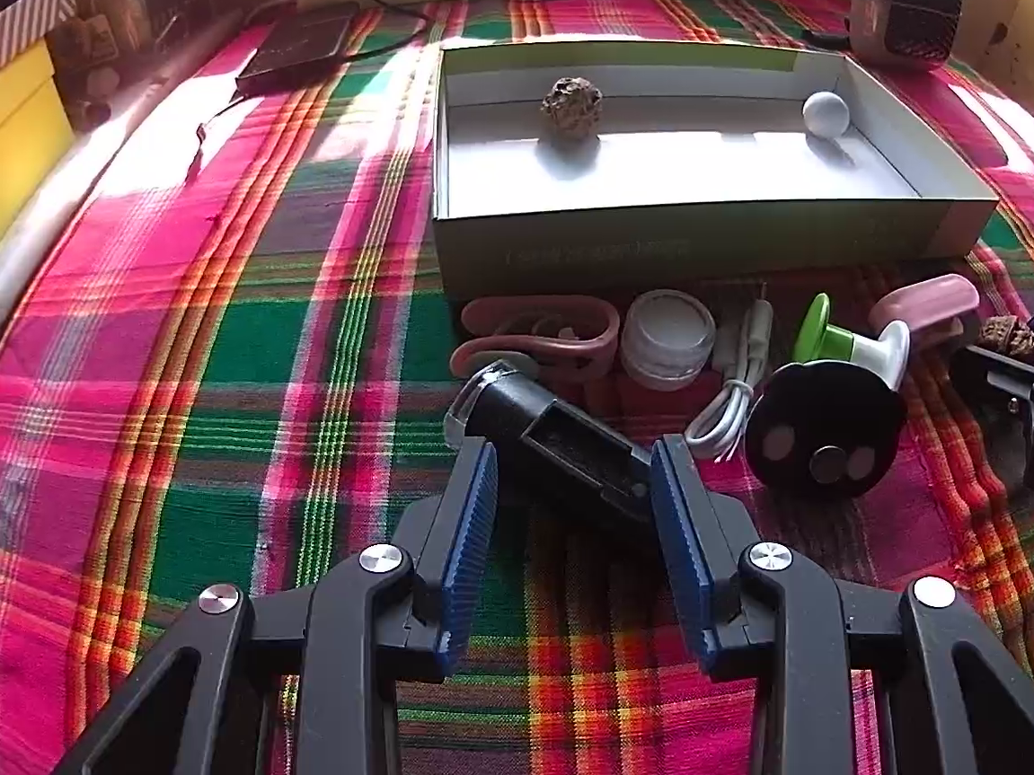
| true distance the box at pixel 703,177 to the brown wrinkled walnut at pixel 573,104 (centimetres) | 6.8 |
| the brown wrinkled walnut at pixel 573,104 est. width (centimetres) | 2.7 |
